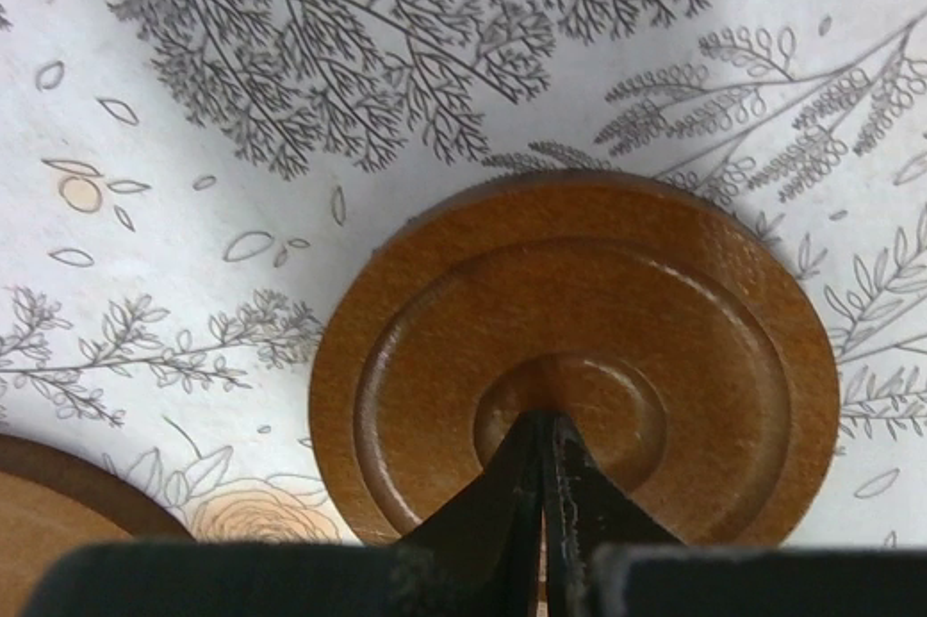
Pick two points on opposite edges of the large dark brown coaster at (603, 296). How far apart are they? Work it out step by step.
Actual span ~ 10.3 cm
Edge pixels: (318, 357), (831, 357)
Span in pixels = 831 - 318 = 513 px
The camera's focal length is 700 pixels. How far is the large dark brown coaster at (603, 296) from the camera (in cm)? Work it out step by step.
Depth = focal length * actual span / span in pixels = 700 * 10.3 / 513 = 14.1 cm
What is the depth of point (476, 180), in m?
0.132
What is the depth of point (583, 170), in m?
0.130
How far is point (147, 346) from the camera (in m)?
0.148
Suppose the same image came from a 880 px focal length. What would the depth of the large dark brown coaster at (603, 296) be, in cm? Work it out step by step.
Depth = focal length * actual span / span in pixels = 880 * 10.3 / 513 = 17.7 cm
